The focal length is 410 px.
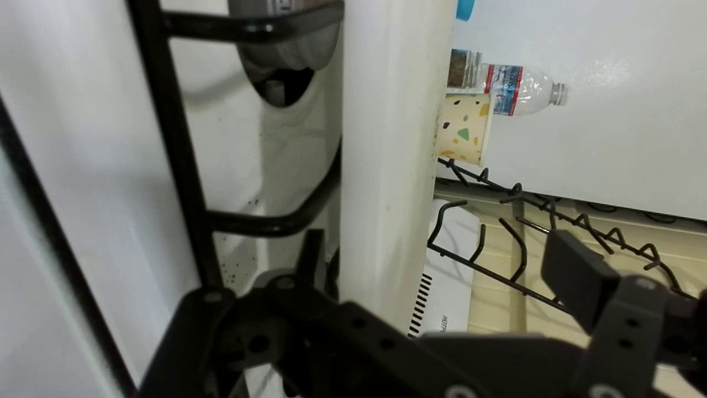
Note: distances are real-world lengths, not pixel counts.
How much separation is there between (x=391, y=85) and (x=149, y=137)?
8.3 centimetres

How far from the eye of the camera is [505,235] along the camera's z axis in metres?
0.67

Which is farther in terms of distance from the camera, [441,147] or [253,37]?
[441,147]

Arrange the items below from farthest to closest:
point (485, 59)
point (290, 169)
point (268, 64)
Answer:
point (485, 59)
point (290, 169)
point (268, 64)

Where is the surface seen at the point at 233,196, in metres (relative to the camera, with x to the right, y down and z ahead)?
(-0.054, -0.002, 0.179)

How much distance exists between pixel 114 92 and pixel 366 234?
101 millimetres

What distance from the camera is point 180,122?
10.4 cm

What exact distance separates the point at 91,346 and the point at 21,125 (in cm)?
7.2

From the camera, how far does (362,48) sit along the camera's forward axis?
0.428ft

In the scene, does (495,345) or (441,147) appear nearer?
(495,345)

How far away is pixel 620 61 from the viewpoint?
2.010 ft

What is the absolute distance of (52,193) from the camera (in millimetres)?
96

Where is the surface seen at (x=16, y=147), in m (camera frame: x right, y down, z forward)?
(-0.077, -0.012, 0.092)

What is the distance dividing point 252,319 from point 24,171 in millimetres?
65

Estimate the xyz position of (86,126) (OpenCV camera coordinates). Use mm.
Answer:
(-58, -16, 87)

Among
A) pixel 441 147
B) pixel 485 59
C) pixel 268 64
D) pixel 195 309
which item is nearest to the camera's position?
pixel 195 309

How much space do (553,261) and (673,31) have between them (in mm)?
627

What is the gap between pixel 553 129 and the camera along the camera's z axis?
2.246 ft

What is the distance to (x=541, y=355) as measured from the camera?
89 mm

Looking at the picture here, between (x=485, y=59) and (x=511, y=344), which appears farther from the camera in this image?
(x=485, y=59)

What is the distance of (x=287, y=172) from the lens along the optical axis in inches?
9.01

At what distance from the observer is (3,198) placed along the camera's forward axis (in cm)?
9.5

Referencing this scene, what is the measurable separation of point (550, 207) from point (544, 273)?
601 mm
